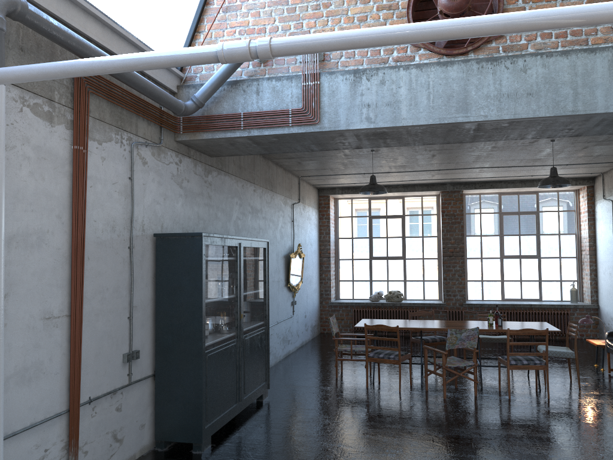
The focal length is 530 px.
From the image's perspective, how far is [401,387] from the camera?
8.22 meters

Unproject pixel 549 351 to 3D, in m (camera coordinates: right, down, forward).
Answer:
(3.75, 1.87, 8.17)

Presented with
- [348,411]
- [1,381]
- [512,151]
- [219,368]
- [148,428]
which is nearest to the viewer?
[1,381]

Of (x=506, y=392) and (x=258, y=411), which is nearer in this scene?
(x=258, y=411)

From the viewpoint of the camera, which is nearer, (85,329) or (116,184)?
(85,329)

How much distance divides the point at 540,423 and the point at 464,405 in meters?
1.04

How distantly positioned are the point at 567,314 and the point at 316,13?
10.1m

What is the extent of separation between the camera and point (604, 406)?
23.1 ft

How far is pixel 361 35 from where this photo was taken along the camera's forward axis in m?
2.59

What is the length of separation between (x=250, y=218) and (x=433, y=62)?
14.1 ft

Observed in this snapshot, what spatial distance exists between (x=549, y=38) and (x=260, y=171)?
17.3 feet

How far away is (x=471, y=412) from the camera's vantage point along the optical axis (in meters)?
6.86

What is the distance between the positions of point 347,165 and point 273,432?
6098mm

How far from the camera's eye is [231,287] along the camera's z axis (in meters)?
6.48

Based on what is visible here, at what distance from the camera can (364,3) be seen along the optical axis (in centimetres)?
598

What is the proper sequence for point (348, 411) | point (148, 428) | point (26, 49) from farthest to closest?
point (348, 411)
point (148, 428)
point (26, 49)

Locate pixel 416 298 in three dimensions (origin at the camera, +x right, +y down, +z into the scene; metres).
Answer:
(3.00, 1.87, 14.49)

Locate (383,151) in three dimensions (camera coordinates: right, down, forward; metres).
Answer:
(1.38, -1.40, 9.49)

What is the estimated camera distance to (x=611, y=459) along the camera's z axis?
523 cm

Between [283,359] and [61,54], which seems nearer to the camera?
[61,54]

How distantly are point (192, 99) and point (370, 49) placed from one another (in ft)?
6.84

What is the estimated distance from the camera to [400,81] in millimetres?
5739

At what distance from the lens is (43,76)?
9.93 feet
